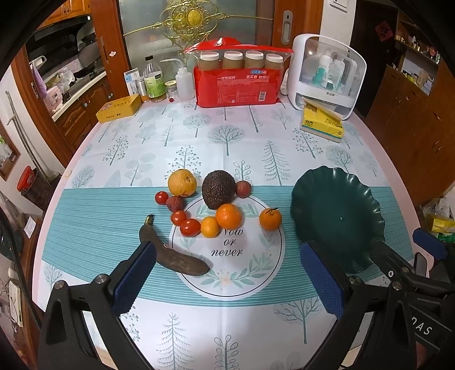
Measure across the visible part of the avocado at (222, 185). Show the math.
Physical size ≈ 6.3 cm
Edge pixels: (202, 195), (235, 180)
Size in pixels = sqrt((235 - 202)^2 + (195 - 180)^2) = 36 px
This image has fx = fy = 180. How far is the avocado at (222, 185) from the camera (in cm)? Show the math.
Distance from the camera = focal length * physical size / size in pixels = 180 * 6.3 / 36 = 31.5 cm
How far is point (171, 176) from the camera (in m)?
0.306
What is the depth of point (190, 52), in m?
0.360
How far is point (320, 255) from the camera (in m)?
0.087
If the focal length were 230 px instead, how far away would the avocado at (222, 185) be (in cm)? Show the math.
Distance from the camera = focal length * physical size / size in pixels = 230 * 6.3 / 36 = 40.2 cm
